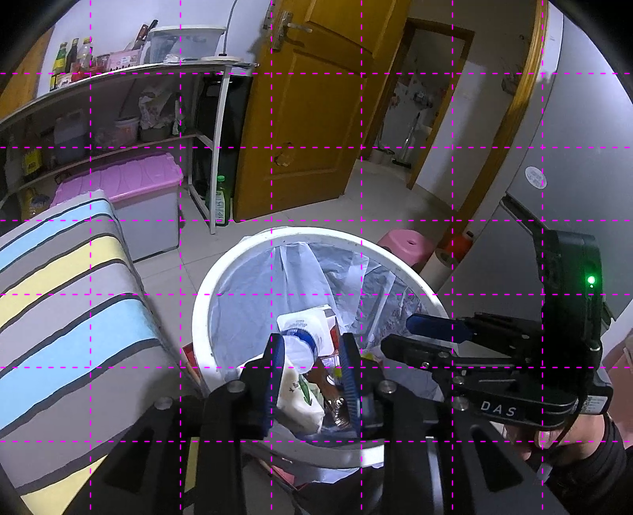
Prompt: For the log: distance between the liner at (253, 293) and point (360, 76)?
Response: 1.289 meters

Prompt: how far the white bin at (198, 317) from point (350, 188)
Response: 1.813 meters

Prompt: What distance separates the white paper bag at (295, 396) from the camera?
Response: 0.208 meters

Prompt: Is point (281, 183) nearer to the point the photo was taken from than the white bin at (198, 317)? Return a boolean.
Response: false

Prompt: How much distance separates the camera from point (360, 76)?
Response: 0.926 meters

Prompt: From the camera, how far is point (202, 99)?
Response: 0.808 meters

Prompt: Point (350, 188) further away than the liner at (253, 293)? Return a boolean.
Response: true

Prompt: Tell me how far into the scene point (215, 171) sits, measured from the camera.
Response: 0.794 meters

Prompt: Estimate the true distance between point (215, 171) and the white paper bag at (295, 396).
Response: 0.849 meters

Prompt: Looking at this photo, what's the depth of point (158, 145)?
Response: 0.813 meters

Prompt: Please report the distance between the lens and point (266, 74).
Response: 0.653 meters

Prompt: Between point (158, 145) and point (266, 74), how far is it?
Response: 0.573 meters

